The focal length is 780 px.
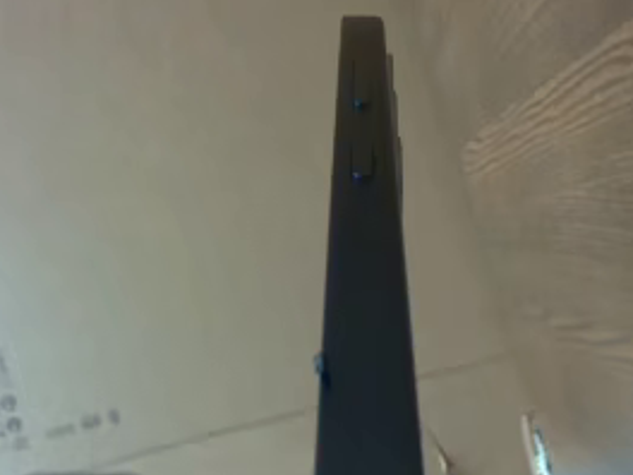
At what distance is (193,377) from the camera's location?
0.891 meters

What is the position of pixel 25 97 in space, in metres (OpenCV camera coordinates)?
(-0.325, -0.157, 0.928)

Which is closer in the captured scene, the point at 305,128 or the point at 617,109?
the point at 617,109

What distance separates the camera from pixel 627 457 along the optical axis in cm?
52.4

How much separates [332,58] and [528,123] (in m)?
0.376

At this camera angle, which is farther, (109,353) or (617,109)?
(109,353)

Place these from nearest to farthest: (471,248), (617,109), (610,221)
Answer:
1. (617,109)
2. (610,221)
3. (471,248)

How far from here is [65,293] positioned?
91.2 cm

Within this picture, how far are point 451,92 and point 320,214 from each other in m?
0.201

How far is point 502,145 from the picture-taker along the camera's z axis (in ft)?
2.100

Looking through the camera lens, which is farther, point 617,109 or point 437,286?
point 437,286

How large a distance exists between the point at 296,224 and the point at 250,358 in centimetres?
16.0

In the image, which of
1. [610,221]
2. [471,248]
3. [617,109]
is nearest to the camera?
[617,109]

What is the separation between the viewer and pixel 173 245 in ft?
2.942

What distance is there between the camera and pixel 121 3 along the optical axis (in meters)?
0.917

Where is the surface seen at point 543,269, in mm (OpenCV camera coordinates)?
(184, 26, 615)

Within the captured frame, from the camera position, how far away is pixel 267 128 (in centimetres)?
88.7

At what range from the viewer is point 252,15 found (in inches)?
35.24

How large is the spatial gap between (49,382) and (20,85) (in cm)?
33.9

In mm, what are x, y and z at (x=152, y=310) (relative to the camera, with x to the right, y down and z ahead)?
(-182, 84, 898)

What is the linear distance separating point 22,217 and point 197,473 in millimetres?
353

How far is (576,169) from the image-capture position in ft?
1.540

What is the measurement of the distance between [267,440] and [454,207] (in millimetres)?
337
